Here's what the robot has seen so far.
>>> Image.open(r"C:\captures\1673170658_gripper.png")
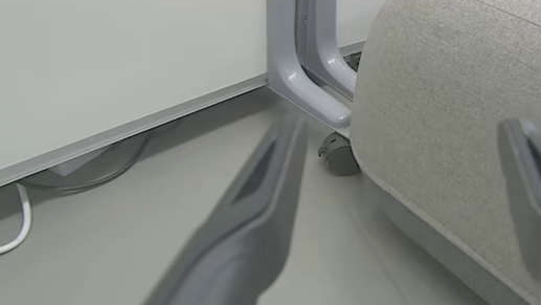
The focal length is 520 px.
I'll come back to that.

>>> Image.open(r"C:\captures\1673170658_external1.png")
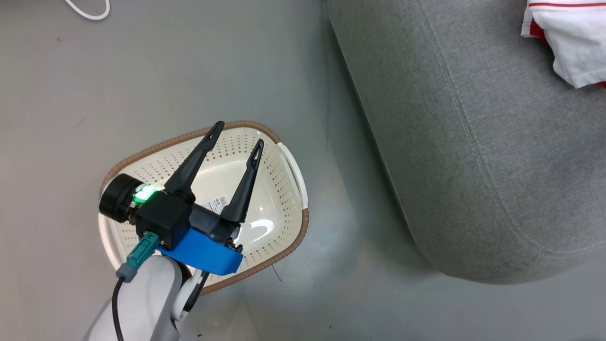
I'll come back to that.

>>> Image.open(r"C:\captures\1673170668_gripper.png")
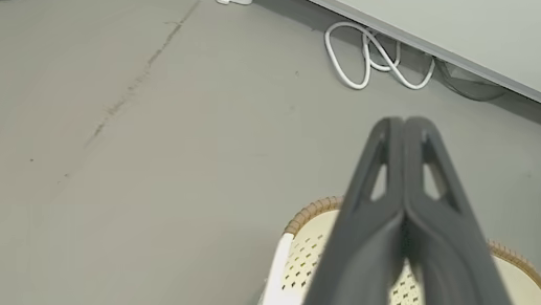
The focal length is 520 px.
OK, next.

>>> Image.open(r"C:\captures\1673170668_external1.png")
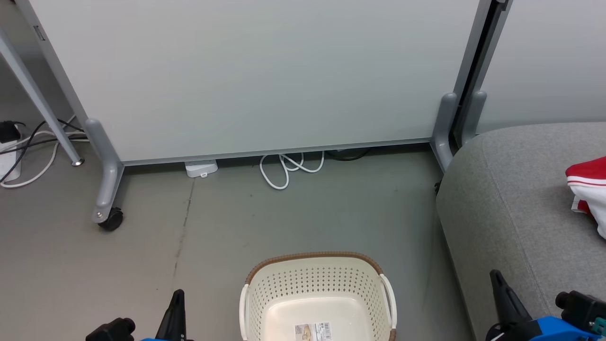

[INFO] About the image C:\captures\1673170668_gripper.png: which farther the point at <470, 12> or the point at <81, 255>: The point at <470, 12>.
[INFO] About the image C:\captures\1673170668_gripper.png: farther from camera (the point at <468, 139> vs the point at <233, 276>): The point at <468, 139>.
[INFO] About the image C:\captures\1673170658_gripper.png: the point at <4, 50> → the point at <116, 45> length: 0.10 m.
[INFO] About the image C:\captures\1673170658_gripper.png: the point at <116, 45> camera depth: 0.62 m.
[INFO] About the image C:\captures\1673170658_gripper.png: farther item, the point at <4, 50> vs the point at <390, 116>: The point at <4, 50>.
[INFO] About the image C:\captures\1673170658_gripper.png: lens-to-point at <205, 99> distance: 0.73 m.
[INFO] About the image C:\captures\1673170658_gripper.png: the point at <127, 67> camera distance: 0.64 m.
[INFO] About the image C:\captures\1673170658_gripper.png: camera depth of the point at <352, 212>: 0.66 m.
